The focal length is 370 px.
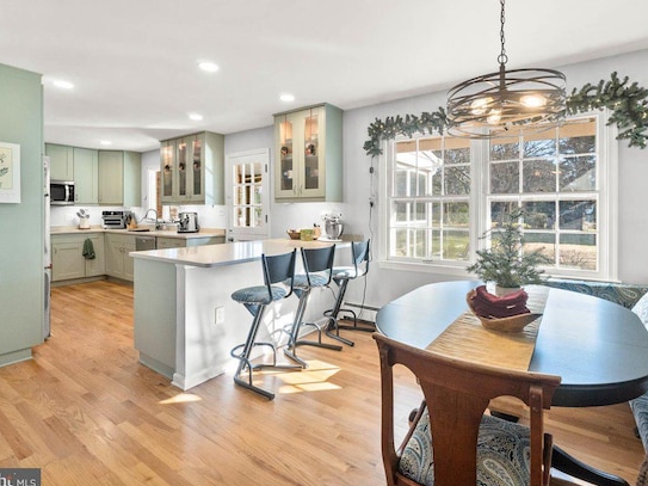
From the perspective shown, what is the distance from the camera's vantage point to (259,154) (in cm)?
511

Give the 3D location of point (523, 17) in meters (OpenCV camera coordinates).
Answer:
(1.24, -1.40, 2.21)

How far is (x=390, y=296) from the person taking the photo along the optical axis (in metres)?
3.99

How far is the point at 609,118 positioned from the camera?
270 cm

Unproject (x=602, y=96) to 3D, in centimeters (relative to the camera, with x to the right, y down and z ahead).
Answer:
(213, -112, 270)

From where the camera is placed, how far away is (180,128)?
5.27 metres

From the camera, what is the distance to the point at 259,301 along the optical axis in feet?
8.15

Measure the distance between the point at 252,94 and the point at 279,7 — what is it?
5.43 feet

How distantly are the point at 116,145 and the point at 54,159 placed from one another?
97cm

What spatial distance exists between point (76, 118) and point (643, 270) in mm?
6137

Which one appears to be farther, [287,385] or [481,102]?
[287,385]

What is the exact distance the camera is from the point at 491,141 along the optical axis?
333 cm

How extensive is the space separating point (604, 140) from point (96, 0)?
3605 mm

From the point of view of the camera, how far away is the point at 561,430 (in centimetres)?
204

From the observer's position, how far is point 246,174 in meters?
5.33

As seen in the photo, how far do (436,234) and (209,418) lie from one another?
2.63m

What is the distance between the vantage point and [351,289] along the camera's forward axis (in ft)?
14.0

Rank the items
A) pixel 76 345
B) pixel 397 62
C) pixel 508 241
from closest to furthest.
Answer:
1. pixel 508 241
2. pixel 397 62
3. pixel 76 345

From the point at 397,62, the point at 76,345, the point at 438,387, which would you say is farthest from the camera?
the point at 76,345

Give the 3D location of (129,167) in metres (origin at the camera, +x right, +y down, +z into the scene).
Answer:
(-3.62, -1.41, 7.03)

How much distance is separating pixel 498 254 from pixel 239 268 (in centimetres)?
201

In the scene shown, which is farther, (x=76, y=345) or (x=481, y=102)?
(x=76, y=345)

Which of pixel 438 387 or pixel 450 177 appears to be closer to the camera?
pixel 438 387
